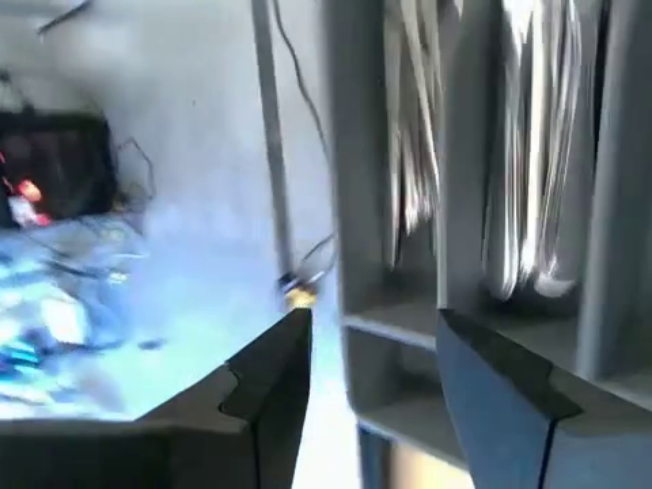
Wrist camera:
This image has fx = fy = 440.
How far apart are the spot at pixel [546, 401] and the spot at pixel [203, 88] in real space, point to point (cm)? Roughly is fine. 167
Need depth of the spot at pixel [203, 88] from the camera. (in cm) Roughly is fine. 156
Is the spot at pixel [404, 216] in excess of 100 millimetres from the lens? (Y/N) Y
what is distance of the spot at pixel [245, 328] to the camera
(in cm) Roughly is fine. 179
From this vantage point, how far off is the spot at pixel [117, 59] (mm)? 1902
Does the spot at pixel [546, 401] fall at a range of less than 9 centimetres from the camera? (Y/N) Y
